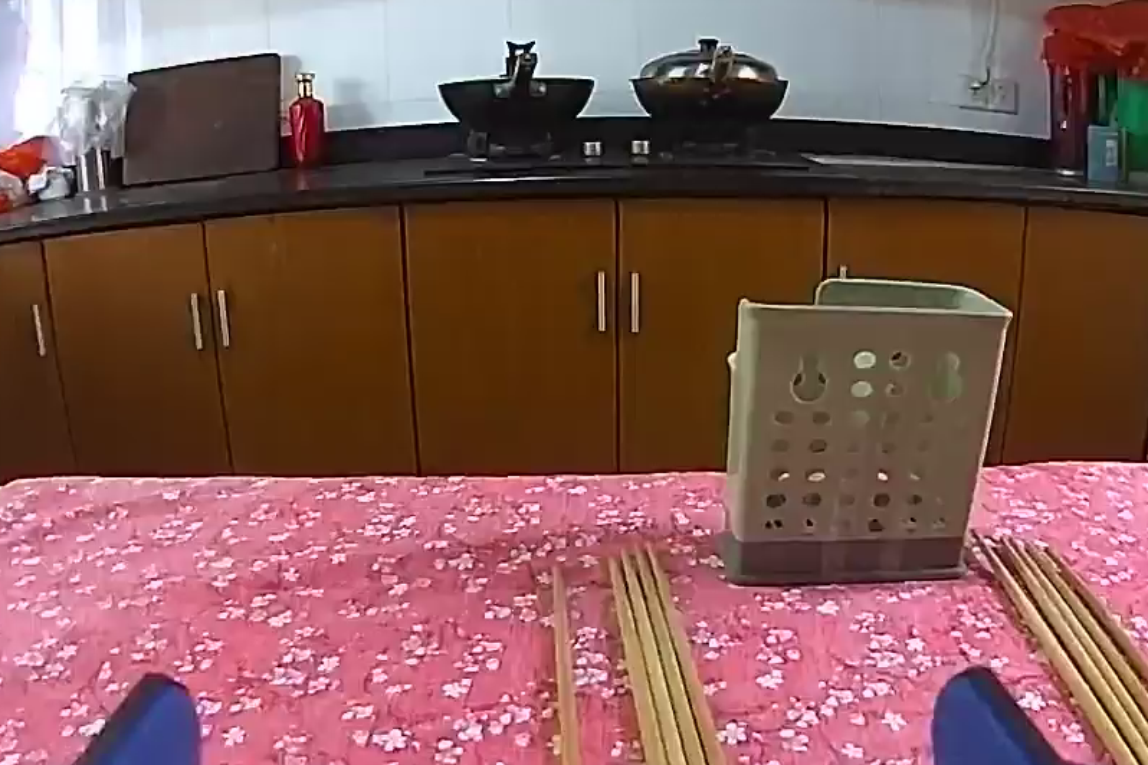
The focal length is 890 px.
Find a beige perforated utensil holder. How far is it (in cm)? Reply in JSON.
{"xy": [866, 443], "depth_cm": 40.7}
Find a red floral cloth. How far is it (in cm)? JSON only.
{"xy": [291, 652], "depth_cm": 37.4}
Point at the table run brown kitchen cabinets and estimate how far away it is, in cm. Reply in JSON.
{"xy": [521, 350], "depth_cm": 158.6}
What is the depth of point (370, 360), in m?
1.588
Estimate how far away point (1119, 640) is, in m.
0.353
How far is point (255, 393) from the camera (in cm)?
160.8
